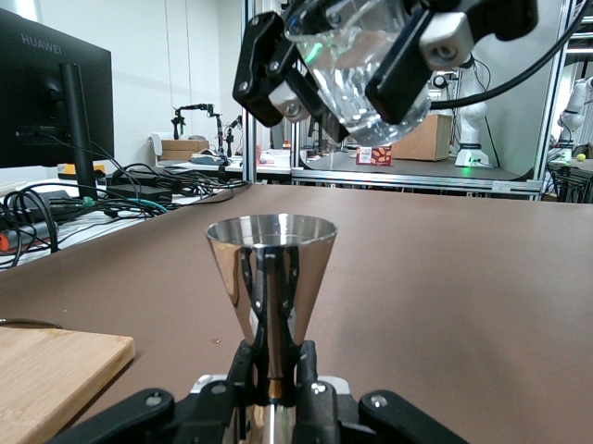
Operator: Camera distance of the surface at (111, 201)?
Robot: 83.4 centimetres
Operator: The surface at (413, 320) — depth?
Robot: 38.1 centimetres
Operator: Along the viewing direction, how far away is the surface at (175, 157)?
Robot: 244.3 centimetres
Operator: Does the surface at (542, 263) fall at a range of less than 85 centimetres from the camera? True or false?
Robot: true
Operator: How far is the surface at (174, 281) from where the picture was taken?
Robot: 46.6 centimetres
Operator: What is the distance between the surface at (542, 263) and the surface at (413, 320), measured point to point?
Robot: 32.9 centimetres
